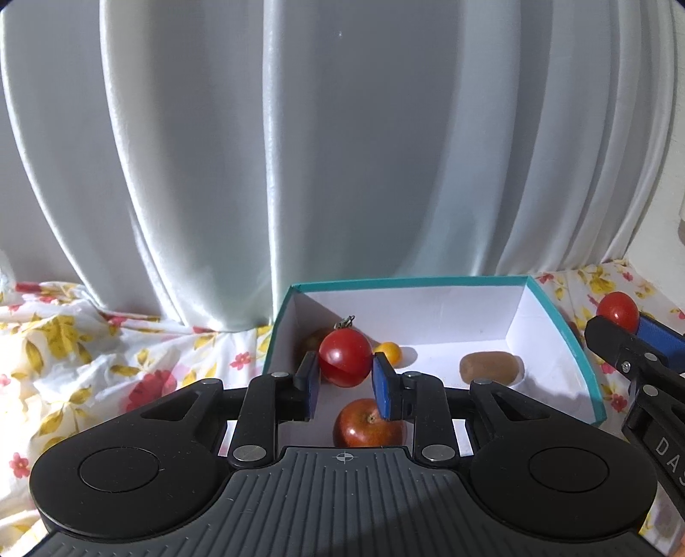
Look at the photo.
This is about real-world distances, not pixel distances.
A straight line from the point at 297,102 to the point at 277,187 would be 0.090 m long.
The point at 395,240 sits 0.420 m from the camera.
Seen from the camera, of the point at 269,93 and the point at 399,227 the further one is the point at 399,227.
Of the point at 277,187 and the point at 212,353, the camera is farther from the point at 212,353.
Between the point at 257,180 and the point at 395,240, the distance is 0.195 m.
Of the point at 257,180 and the point at 297,102, nearest the camera position is the point at 297,102.
The point at 399,227 and the point at 212,353 are 0.310 m apart.
